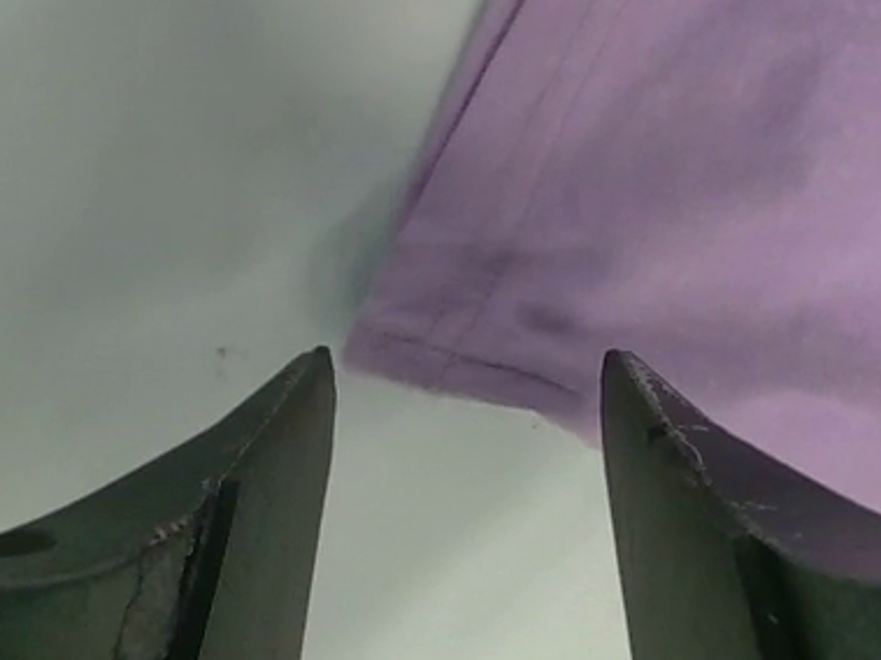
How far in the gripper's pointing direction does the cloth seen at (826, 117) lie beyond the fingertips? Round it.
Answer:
~0.07 metres
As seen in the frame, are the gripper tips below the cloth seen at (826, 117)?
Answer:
yes
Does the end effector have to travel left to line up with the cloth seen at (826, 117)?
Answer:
no
